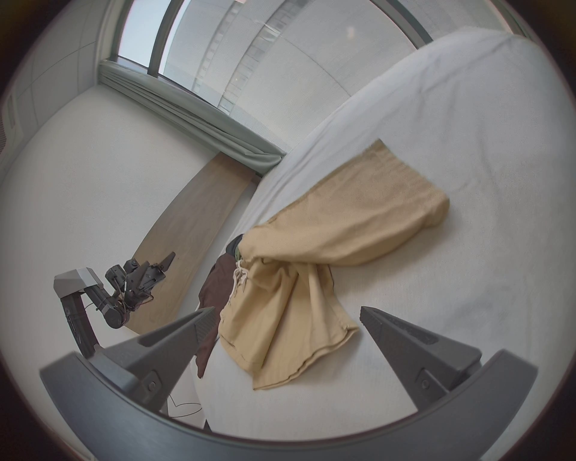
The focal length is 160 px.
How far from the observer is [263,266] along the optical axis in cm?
24.4

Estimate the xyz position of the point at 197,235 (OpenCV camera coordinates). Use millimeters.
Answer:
(-585, 26, 933)

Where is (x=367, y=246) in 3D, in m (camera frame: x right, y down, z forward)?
(0.078, 0.015, 0.141)

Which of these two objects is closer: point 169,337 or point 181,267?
point 169,337

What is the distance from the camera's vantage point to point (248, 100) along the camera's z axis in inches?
38.54

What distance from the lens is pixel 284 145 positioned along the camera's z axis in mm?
1217

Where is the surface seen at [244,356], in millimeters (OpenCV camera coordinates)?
(-64, 193, 195)

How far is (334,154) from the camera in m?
0.399

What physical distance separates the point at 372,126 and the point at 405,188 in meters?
0.272

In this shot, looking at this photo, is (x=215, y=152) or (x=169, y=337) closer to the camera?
(x=169, y=337)

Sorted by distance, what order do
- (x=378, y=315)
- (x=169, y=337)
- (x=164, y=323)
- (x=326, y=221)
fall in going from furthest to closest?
(x=164, y=323) > (x=326, y=221) > (x=378, y=315) > (x=169, y=337)

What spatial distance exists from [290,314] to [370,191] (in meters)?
0.208

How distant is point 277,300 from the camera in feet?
0.731

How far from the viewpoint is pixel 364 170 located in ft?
0.789

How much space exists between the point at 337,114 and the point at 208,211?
1.014 m

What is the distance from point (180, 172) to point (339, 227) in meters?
1.297

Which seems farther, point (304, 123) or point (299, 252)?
point (304, 123)

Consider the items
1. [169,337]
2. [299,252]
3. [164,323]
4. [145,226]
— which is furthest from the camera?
[145,226]

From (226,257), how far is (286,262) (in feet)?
1.287

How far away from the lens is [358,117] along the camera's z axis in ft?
1.361

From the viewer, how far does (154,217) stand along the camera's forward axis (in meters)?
0.825

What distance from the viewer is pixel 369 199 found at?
19.6 centimetres

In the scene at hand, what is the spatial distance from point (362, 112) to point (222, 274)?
28.83 inches
